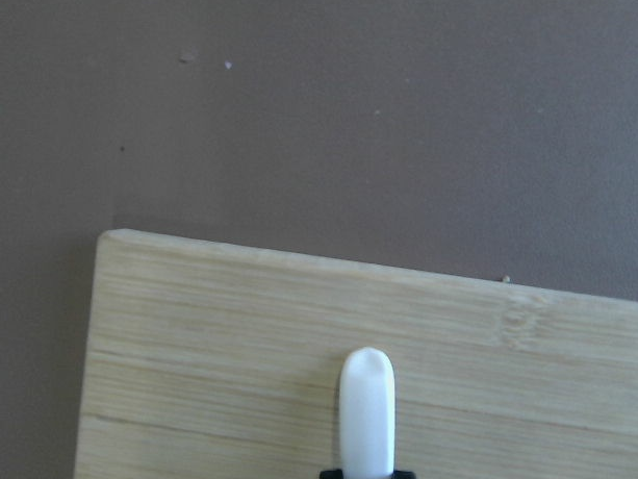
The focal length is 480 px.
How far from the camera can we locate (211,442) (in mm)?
165

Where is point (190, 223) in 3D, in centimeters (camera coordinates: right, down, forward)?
(-4.7, -0.6, 17.7)

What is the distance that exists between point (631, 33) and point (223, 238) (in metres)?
0.16

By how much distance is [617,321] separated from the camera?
15.4 cm

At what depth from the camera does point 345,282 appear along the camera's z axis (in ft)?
0.52

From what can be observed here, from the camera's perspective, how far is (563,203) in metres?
0.17

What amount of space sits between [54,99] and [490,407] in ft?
0.62

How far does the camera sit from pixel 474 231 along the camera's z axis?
171 millimetres

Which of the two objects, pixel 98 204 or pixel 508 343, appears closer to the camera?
pixel 508 343

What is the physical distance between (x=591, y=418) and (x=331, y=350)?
0.09 metres

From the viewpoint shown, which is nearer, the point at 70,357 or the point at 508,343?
the point at 508,343

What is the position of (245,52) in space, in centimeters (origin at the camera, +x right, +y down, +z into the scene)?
(-2.6, -6.7, 17.1)

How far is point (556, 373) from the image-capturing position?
156 mm

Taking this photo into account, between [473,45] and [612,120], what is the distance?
0.06m

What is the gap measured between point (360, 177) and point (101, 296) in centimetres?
9.8

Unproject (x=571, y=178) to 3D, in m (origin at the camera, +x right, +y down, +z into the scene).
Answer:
(0.089, -0.021, 0.167)

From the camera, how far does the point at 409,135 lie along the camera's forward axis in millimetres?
170

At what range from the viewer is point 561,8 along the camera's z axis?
0.535 ft

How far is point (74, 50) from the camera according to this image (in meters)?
0.17

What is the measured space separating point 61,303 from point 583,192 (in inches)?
7.67
